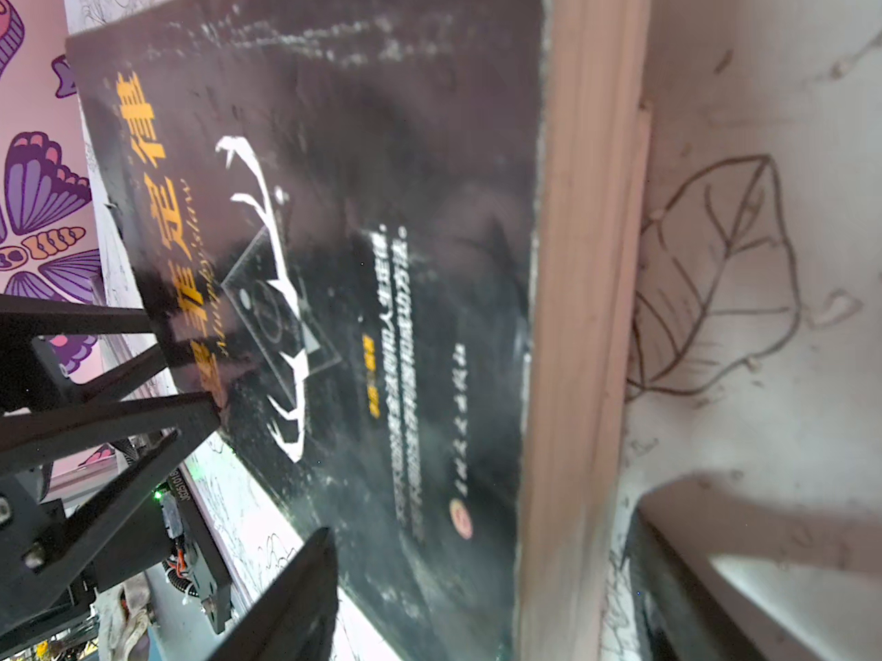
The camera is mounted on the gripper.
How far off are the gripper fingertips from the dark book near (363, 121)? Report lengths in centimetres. 8
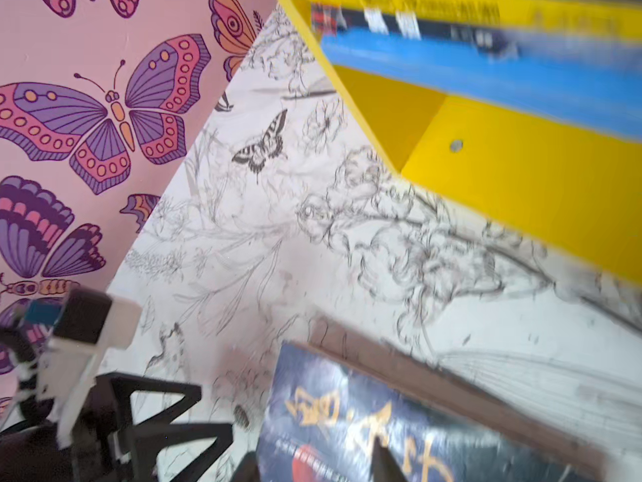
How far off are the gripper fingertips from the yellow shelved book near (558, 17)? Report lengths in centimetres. 14
